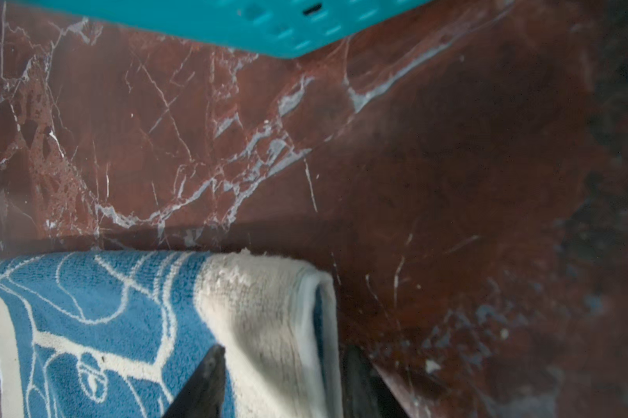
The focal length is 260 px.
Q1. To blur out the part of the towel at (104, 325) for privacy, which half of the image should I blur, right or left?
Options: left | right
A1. left

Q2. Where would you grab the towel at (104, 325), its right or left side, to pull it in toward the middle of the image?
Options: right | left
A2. right

